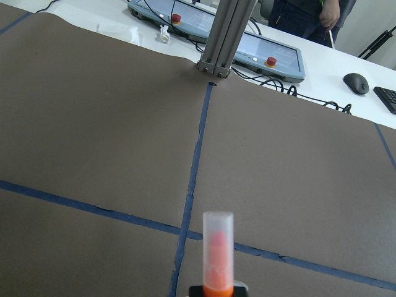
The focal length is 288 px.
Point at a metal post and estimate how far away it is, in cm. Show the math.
Position in the image: (219, 37)
Endpoints: (211, 28), (240, 40)
Span in the image = √((240 - 211)² + (40 - 28)²) = 31 px
True span ≈ 5.9 cm
Depth = focal length × true span / span in the image = 288 × 5.9 / 31 = 54.8 cm
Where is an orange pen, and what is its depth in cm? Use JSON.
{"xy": [218, 256], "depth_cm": 15.6}
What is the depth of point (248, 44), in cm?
96.0
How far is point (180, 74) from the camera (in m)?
0.59
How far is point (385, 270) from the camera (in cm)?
39.3
